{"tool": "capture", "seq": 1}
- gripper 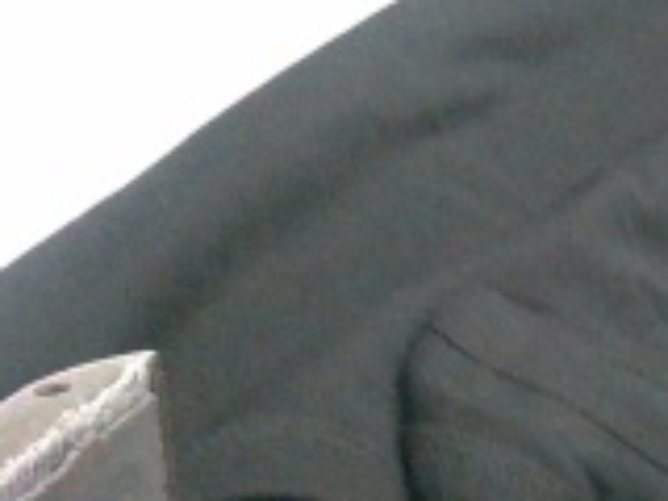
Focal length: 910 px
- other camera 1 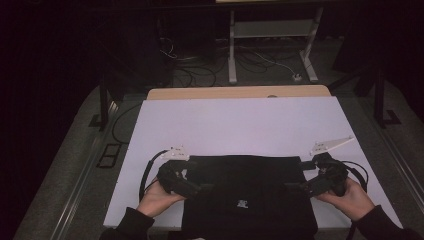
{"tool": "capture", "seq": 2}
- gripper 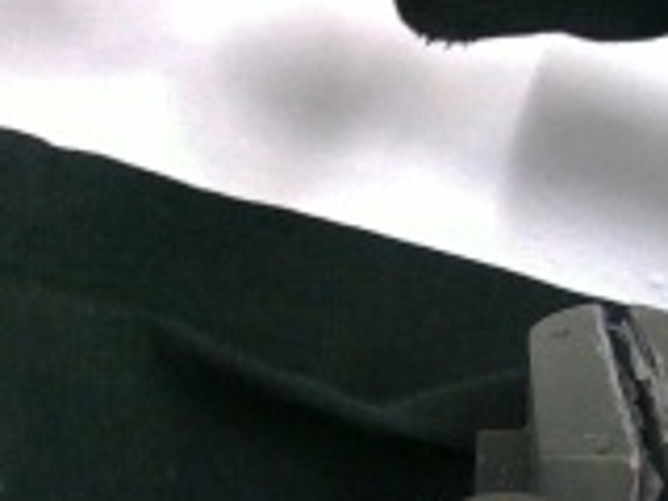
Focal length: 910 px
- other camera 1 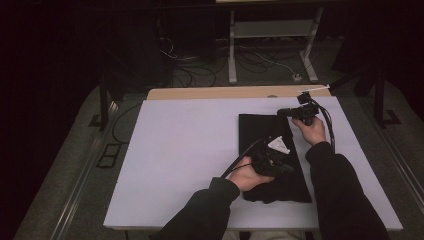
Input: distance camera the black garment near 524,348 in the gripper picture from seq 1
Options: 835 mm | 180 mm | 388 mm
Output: 180 mm
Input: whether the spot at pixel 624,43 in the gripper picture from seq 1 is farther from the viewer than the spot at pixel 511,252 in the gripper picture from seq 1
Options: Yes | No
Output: Yes
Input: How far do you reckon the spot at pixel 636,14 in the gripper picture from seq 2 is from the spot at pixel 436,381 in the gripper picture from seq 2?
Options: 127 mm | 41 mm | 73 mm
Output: 73 mm
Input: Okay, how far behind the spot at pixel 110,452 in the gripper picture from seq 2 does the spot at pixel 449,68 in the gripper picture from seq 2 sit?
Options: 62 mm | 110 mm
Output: 62 mm
